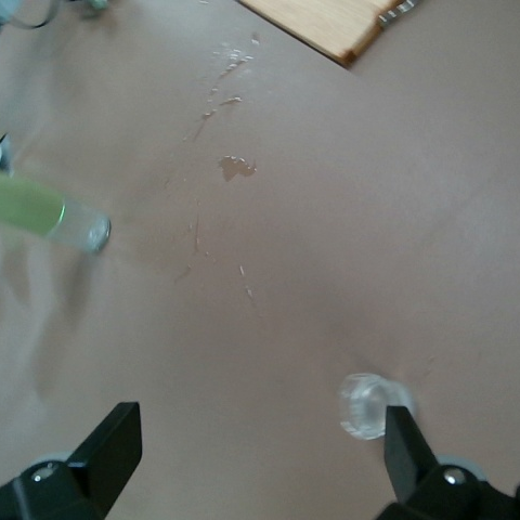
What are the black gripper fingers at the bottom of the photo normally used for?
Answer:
They are normally used for grasping and holding objects.
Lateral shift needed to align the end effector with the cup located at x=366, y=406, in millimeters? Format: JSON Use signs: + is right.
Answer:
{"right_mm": 79}
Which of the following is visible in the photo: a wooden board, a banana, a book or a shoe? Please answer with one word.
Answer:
Board
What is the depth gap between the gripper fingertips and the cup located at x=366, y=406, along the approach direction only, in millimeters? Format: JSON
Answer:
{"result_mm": 207}
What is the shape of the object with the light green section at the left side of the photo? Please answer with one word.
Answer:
Cylindrical
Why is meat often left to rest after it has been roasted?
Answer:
Resting allows the juices to redistribute, so that the meat remains moist when it is carved.
